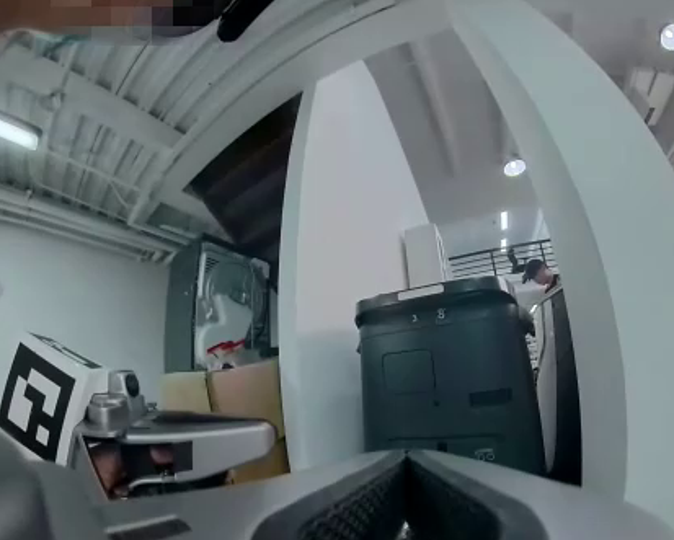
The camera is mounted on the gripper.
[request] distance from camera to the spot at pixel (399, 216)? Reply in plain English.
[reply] Close to 216cm.
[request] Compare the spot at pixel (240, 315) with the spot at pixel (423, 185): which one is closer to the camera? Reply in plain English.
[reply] That's the spot at pixel (240, 315).
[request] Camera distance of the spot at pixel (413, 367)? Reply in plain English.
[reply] 61cm or so.
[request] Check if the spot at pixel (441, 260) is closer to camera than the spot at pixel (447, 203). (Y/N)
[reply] Y
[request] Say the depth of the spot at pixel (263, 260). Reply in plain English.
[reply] Roughly 196cm.
